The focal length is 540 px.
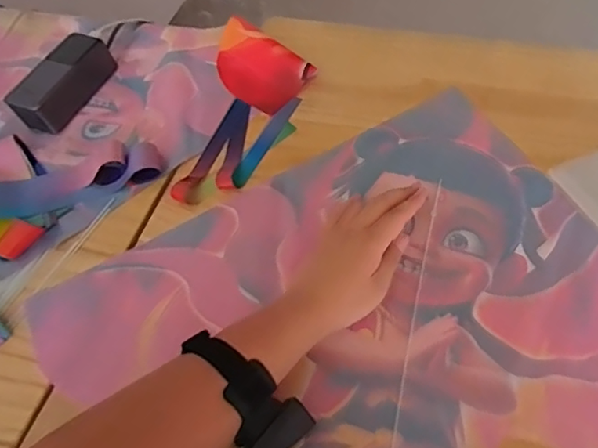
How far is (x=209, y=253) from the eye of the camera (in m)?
0.582

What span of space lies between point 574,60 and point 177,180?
1.638 ft

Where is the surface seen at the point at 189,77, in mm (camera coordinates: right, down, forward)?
(-139, -194, 724)

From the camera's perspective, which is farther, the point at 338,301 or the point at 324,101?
the point at 324,101

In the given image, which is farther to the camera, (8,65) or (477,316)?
(8,65)

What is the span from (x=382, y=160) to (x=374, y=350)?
0.218 m

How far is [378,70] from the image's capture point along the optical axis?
663 millimetres

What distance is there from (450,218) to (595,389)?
0.677 feet

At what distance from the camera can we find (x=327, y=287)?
18.76 inches

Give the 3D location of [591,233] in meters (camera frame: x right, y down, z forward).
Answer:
(0.293, 0.011, 0.498)

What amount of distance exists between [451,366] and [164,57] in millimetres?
553

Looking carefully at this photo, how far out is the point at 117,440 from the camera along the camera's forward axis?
0.359 meters

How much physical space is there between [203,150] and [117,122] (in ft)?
0.405

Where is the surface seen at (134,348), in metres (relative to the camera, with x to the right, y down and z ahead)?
(-0.148, 0.114, 0.546)

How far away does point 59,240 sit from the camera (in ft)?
2.032

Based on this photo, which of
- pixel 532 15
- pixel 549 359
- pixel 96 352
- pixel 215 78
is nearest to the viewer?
pixel 549 359

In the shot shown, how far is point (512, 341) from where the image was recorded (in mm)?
465

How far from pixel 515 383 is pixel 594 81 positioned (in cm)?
38.1

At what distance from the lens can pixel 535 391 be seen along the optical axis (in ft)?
1.442

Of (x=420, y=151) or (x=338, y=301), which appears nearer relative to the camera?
(x=338, y=301)

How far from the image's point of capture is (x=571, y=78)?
0.600 m

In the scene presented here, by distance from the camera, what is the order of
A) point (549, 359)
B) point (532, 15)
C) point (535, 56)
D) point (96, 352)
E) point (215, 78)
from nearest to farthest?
point (549, 359), point (96, 352), point (535, 56), point (215, 78), point (532, 15)

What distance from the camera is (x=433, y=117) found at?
616 millimetres
